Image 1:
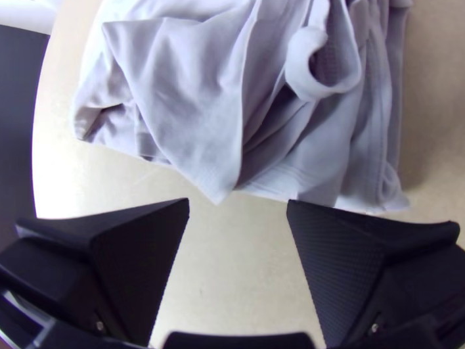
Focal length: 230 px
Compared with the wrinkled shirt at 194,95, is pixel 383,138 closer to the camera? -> yes
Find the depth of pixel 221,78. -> 11.4 cm
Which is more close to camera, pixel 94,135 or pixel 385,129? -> pixel 385,129
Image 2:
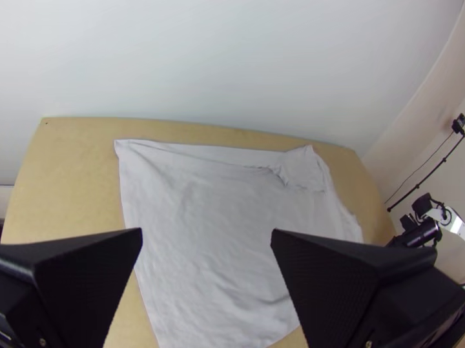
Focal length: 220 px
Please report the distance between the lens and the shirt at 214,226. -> 45.1 cm
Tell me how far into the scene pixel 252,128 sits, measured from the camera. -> 74.8 cm
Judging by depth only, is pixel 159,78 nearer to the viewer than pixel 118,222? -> no
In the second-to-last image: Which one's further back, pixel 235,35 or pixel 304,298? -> pixel 304,298
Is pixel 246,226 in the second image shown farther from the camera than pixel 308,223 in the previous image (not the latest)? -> yes
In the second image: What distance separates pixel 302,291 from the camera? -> 7.7 cm
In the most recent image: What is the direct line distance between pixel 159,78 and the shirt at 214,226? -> 38.3 cm
